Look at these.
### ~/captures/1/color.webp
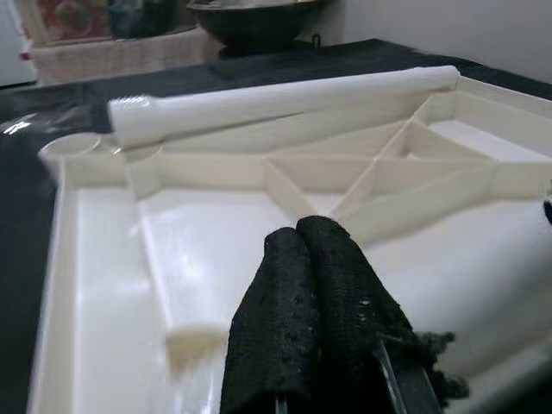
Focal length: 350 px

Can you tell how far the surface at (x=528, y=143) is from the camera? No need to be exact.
0.35 m.
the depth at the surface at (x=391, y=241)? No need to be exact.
0.19 m.
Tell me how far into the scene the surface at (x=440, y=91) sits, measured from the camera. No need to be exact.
0.41 m.
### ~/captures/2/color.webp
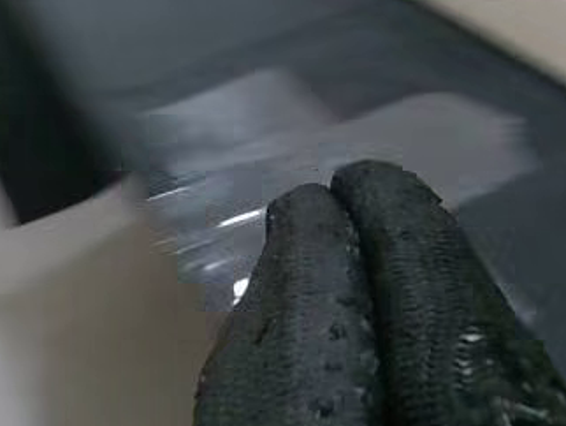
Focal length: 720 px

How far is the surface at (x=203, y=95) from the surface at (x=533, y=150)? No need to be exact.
0.12 m.
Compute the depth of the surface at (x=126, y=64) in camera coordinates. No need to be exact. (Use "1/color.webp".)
0.99 m.
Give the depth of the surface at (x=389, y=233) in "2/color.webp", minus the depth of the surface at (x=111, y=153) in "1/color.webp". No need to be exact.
-0.24 m.
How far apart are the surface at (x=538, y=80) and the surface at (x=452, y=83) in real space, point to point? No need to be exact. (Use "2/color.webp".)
0.03 m.
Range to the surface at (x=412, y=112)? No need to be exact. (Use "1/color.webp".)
0.39 m.
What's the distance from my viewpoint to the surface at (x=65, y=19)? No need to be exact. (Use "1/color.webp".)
0.91 m.
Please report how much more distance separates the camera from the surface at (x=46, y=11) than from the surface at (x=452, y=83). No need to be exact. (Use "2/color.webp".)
0.09 m.
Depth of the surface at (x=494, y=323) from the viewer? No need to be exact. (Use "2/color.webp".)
0.06 m.
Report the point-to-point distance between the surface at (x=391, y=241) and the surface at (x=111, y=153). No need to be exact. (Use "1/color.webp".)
0.25 m.
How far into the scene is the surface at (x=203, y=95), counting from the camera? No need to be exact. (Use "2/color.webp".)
0.28 m.
